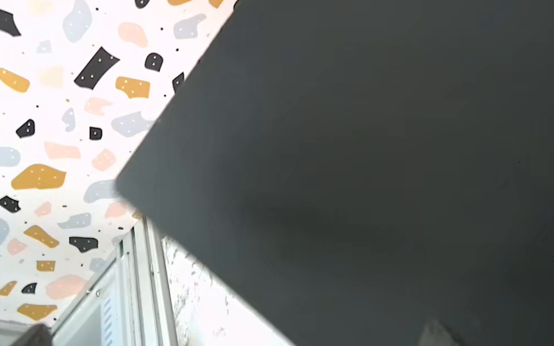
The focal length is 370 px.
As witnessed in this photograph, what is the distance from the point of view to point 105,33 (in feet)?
1.228

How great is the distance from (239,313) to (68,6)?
1.081 feet

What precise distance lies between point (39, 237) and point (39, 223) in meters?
0.024

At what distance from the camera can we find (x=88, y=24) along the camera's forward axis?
1.188 feet

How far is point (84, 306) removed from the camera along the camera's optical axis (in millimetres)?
556

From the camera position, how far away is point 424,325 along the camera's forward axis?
0.482ft

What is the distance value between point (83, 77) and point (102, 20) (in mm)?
67

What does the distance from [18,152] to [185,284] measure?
0.811 feet

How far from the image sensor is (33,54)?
360 millimetres

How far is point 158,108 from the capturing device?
45.0cm

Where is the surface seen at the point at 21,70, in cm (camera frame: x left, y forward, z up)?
(27.5, 36.5, 10.2)

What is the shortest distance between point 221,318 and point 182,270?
90mm

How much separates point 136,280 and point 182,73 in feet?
0.856

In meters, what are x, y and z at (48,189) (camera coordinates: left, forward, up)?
(0.298, 0.462, -0.021)

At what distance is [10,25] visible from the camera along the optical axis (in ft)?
1.104

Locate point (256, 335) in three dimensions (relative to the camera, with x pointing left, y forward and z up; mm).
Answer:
(20, 340, -129)

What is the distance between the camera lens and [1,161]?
415 mm

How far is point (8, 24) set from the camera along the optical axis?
1.099 ft
